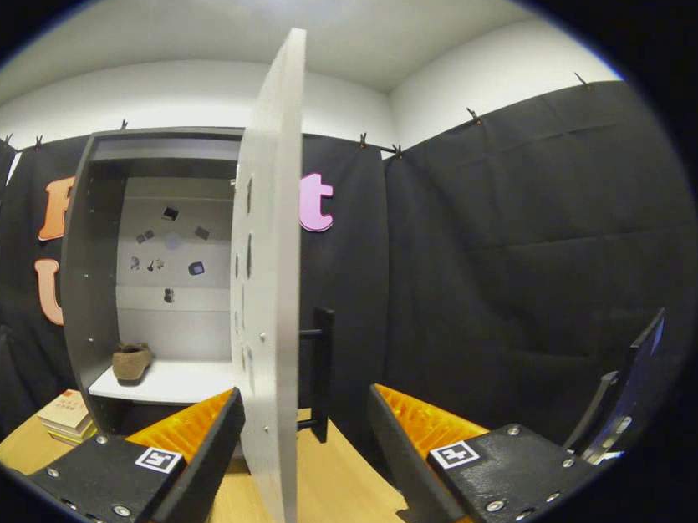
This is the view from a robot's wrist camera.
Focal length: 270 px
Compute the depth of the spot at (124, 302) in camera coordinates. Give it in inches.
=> 21.8 inches
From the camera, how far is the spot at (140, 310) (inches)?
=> 22.7 inches
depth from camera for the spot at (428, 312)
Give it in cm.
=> 107.8 centimeters
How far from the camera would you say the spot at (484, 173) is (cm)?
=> 91.5 centimeters
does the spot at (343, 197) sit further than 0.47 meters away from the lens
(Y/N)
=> Y
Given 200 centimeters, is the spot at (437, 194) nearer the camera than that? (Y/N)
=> Y
